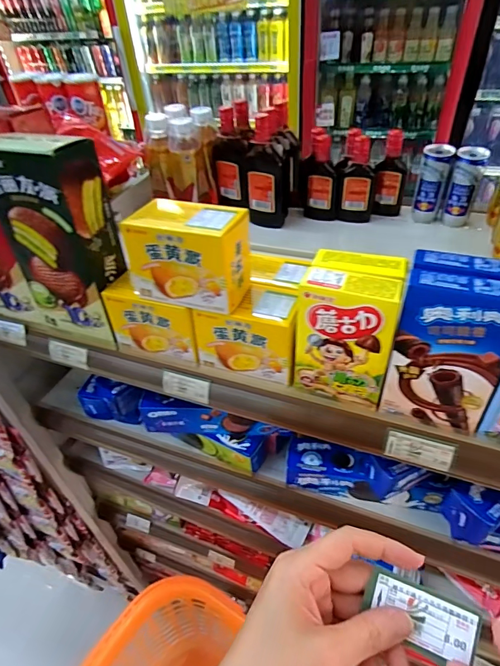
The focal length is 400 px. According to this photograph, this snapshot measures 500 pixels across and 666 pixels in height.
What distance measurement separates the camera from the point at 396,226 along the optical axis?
2.641 feet

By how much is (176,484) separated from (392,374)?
18.21 inches

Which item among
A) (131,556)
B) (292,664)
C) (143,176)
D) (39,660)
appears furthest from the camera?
(39,660)

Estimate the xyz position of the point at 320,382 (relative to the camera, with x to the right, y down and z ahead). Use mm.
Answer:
(72, 51, 414)

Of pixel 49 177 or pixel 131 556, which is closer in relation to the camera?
pixel 49 177

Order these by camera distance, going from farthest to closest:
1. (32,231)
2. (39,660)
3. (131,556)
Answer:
(39,660)
(131,556)
(32,231)

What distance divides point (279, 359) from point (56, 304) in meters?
0.276

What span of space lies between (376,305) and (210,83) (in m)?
2.201

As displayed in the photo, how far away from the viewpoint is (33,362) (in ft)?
2.282

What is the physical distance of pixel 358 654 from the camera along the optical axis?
0.752 ft

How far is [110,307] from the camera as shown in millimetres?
455

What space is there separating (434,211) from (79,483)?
0.903 meters

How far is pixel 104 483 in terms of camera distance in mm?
859

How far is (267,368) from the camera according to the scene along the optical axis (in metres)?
0.433

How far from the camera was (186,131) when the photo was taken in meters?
0.787

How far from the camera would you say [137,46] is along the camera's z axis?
2088mm

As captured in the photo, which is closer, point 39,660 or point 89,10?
point 39,660

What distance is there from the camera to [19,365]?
0.664m

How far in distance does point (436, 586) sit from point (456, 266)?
0.516 m

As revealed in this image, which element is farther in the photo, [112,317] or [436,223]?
[436,223]

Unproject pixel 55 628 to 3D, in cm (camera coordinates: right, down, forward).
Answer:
(-75.1, 114.2, 155.9)

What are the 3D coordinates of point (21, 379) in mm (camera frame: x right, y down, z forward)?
(-385, 78, 681)

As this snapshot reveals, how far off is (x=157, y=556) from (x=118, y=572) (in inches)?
4.17
